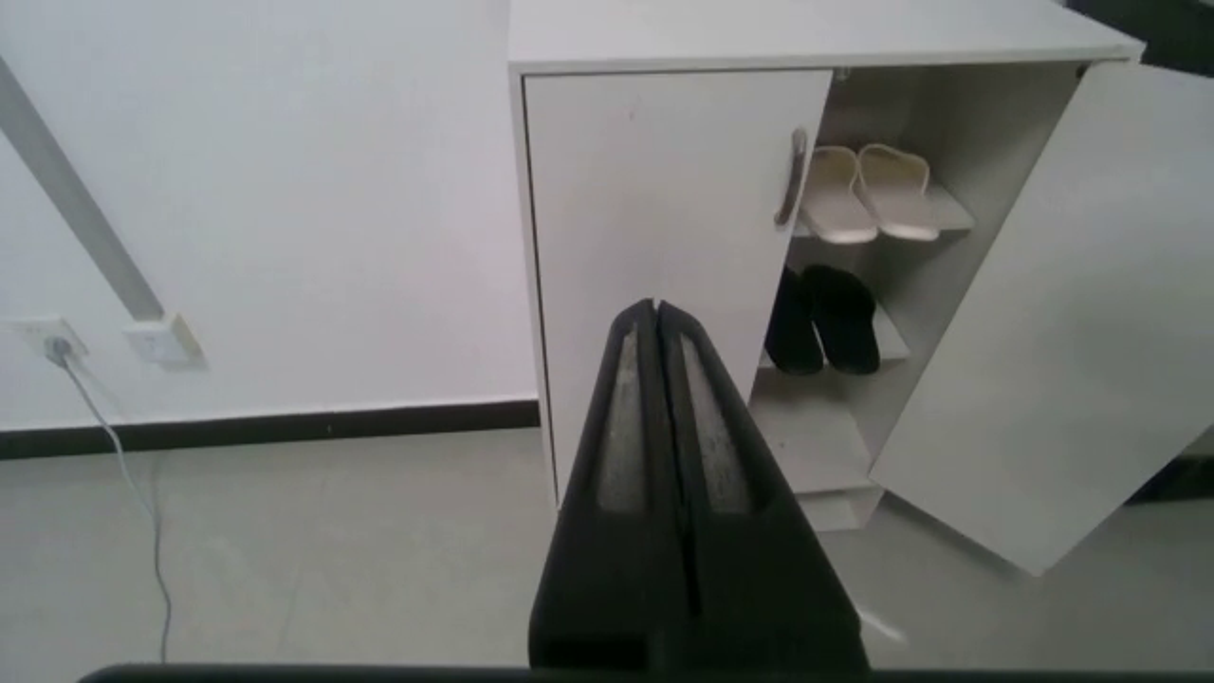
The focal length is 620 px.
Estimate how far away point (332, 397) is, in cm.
124.7
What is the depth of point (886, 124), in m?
0.949
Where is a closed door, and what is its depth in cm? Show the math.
Position in the image: (664, 228)
Edge pixels: (533, 287), (777, 278)
Apparent size = √((777 - 533)² + (287 - 278)²) = 244 px
True size ≈ 28.1 cm
Distance = focal length × true size / apparent size = 620 × 28.1 / 244 = 71.4 cm
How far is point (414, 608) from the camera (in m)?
1.098
